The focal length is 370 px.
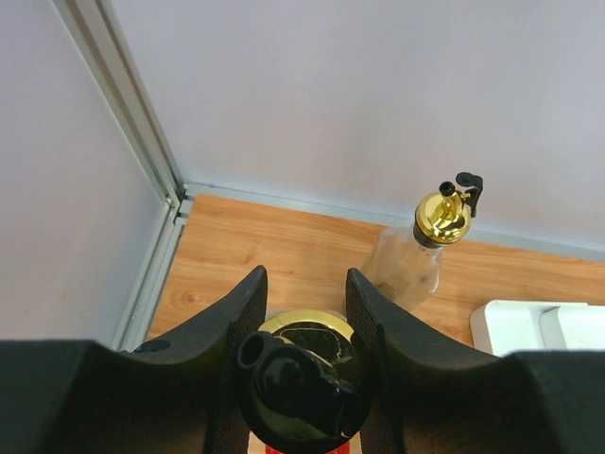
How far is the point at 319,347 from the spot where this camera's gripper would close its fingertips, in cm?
5.1

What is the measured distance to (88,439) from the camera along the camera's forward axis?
3.5cm

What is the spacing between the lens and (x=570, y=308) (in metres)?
0.457

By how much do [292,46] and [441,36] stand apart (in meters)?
0.126

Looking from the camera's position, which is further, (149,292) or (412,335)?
(149,292)

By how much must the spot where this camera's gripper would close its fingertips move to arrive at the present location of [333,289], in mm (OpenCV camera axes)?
(33, 58, 333)

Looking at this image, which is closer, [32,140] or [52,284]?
[32,140]

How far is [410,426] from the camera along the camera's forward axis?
0.060 m

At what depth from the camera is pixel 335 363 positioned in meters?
0.094

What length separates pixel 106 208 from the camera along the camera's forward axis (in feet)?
1.338

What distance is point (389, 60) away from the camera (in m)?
0.321

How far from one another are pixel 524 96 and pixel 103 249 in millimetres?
459

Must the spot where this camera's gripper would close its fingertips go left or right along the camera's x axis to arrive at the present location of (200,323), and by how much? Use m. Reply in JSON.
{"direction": "left", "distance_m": 0.026}

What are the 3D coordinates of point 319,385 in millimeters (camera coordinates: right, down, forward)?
(2, 35, 84)

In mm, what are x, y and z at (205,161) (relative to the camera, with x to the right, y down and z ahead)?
(-141, -94, 503)

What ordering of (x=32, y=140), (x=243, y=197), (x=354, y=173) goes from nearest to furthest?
(x=32, y=140)
(x=354, y=173)
(x=243, y=197)

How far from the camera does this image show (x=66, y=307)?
36.4 centimetres

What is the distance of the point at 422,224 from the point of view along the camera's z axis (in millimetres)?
240

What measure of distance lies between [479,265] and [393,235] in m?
0.278

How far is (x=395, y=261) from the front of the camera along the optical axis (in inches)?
11.37

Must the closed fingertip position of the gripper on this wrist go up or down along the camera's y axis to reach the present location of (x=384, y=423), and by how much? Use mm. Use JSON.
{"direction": "down", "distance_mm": 19}

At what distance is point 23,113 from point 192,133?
194 millimetres

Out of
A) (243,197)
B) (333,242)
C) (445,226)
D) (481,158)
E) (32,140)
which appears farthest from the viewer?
(243,197)

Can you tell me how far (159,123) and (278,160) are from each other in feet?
0.494

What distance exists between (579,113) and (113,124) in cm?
46.6

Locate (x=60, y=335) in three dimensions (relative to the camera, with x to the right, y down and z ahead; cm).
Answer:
(-24.6, 10.4, 36.1)

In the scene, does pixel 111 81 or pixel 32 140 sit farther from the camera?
pixel 111 81
